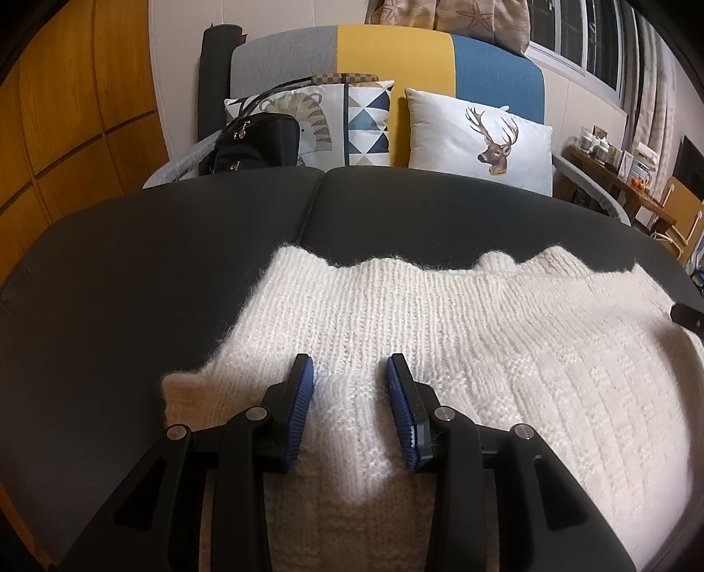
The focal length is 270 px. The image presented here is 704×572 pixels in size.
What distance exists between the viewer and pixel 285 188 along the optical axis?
30.6 centimetres

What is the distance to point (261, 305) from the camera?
0.133 metres

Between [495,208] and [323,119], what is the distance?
1.805ft

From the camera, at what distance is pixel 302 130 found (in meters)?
0.644

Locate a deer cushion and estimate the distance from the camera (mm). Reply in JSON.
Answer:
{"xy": [484, 136], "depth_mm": 617}

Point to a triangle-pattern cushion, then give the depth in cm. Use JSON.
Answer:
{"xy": [370, 123], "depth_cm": 63.5}

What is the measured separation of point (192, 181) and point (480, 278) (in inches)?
16.37

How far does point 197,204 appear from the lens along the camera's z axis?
29.3 cm

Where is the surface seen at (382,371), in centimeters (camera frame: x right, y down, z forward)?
(1.3, 3.6, 11.0)

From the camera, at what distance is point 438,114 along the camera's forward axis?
62.0cm

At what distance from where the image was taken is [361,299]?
13.9 cm

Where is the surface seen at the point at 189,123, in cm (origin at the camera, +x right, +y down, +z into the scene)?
(-72.9, -74.6, 91.0)

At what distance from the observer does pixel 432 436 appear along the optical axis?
0.068 metres

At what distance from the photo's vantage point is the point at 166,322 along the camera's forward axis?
164 mm

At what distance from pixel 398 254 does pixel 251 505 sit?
0.192 metres

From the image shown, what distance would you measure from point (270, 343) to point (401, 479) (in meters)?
0.080

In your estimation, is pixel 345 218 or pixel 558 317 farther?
pixel 345 218

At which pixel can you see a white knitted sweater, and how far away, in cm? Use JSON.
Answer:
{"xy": [440, 335], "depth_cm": 12.5}

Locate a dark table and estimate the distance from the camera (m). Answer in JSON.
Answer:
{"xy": [131, 273], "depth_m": 0.204}

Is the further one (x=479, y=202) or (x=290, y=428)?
(x=479, y=202)

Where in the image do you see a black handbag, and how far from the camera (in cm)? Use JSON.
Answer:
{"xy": [255, 145], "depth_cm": 58.6}

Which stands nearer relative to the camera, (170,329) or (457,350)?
(457,350)
